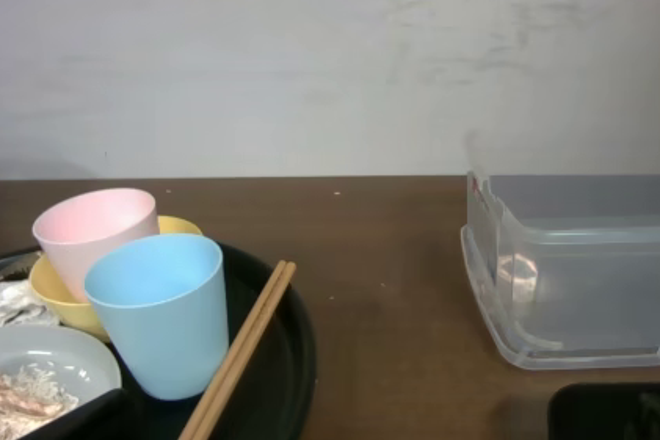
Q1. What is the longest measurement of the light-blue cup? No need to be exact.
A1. 99 mm

